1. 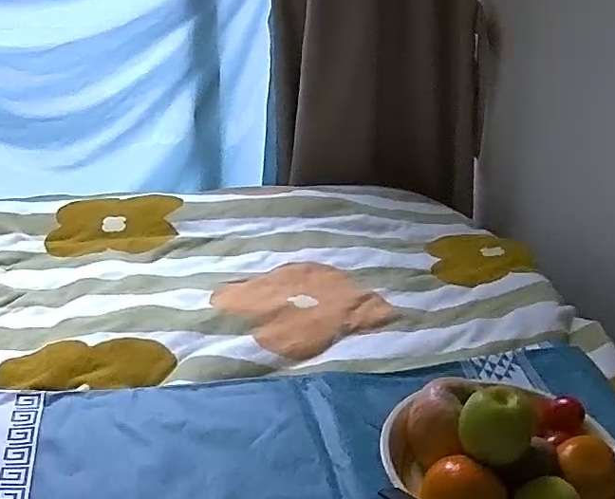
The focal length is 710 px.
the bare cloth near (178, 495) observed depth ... 0.49 meters
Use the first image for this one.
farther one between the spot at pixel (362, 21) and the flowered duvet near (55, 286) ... the spot at pixel (362, 21)
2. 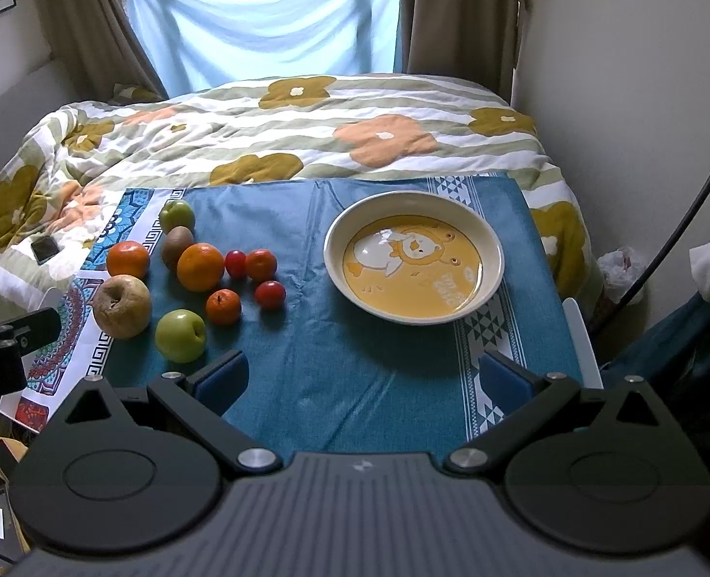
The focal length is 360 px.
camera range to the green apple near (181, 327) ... 0.33 meters
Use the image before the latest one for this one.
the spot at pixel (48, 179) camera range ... 1.77 meters
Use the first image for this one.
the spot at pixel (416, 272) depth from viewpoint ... 1.31 meters
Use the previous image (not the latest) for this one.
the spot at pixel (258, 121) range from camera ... 1.91 meters
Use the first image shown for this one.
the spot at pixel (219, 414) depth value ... 0.59 meters
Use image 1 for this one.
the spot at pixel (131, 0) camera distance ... 1.68 meters
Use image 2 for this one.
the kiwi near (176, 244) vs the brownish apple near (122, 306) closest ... the brownish apple
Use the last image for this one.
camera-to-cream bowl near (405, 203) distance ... 0.46 meters
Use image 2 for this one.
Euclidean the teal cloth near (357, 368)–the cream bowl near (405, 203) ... 0.23 meters
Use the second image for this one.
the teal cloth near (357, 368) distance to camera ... 0.34 meters
